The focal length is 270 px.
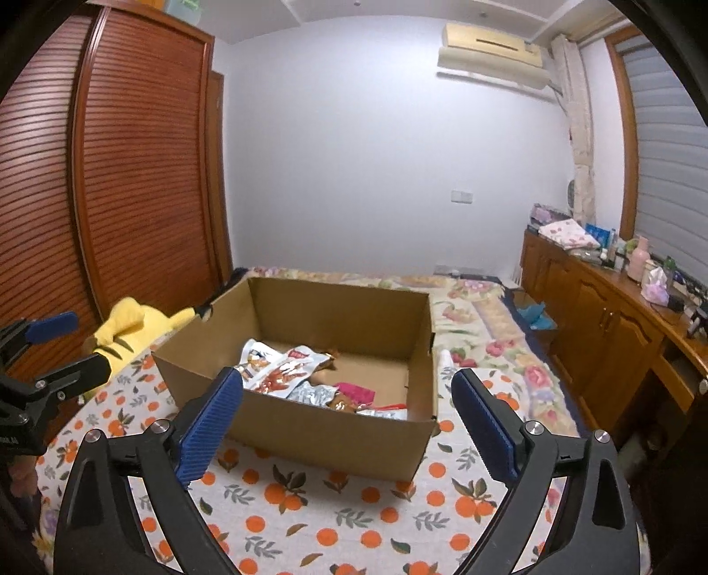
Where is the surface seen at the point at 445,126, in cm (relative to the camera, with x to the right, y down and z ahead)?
(73.0, -124.0, 165.6)

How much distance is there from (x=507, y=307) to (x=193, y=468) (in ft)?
4.529

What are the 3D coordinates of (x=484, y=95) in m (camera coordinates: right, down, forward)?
(1.046, -1.506, 1.475)

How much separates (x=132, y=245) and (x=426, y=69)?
2161 mm

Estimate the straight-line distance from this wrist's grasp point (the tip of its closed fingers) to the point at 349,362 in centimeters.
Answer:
32.0

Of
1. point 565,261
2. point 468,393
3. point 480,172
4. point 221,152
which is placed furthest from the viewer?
point 221,152

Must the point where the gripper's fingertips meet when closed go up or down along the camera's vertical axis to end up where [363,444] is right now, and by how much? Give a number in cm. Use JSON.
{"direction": "down", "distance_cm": 9.7}

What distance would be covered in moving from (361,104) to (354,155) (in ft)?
1.398

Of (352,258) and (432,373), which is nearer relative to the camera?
(432,373)

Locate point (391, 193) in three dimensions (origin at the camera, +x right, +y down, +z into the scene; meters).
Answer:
(0.336, -0.757, 1.957)

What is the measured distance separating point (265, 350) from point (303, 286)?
0.119m

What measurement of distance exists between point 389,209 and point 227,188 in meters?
1.415

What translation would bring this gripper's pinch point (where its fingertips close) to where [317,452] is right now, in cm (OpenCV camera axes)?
(-3.1, 12.4, 11.1)

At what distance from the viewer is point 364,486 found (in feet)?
0.787

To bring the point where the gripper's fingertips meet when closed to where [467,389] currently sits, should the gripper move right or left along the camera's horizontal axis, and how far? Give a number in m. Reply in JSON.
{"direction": "right", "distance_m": 0.046}

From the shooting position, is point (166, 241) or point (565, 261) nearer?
point (166, 241)

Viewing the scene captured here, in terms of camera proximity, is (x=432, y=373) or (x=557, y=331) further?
(x=557, y=331)

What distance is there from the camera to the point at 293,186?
6.703ft

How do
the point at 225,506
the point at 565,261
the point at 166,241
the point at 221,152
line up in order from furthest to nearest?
the point at 221,152 → the point at 565,261 → the point at 166,241 → the point at 225,506

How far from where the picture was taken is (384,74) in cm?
154.2

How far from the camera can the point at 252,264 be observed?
240.5 cm

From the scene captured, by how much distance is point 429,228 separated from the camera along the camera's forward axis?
202.0 centimetres

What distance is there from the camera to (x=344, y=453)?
0.230m

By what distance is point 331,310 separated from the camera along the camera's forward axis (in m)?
0.439

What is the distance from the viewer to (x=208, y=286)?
1.271 meters

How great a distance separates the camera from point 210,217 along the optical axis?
1208 mm

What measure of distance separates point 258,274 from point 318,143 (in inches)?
47.29
